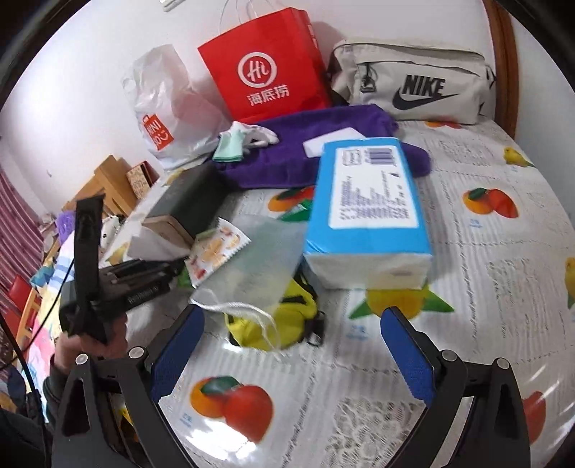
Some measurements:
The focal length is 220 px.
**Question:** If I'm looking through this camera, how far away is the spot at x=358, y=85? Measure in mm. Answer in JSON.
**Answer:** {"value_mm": 341}

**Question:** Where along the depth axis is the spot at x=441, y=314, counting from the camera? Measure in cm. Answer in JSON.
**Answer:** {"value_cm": 14.0}

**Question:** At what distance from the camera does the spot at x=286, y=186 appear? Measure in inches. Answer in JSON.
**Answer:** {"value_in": 11.6}

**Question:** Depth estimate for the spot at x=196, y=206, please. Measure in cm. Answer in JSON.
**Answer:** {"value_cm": 27.6}

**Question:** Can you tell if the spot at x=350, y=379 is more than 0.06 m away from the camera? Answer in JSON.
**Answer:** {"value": true}

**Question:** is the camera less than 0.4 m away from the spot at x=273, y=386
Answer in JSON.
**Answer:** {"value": true}

